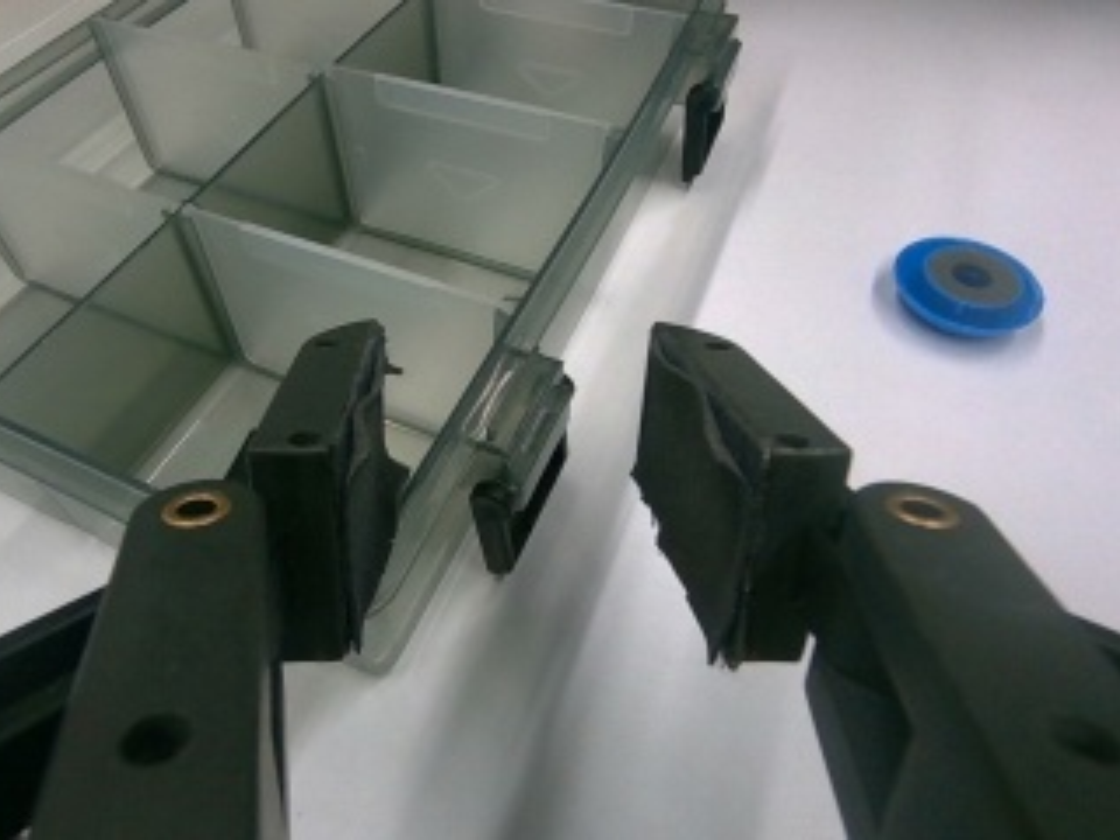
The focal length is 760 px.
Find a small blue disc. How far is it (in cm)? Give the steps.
Pixel: (974, 292)
Opposite edges: (901, 288), (1041, 288)
Size in the image = 1041 - 901 = 140 px
Actual size ~ 2.8 cm
Distance from the camera = focal length * actual size / size in the image = 760 * 2.8 / 140 = 15.2 cm
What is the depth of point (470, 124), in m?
0.15
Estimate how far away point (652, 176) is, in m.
0.20
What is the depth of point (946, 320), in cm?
15.6
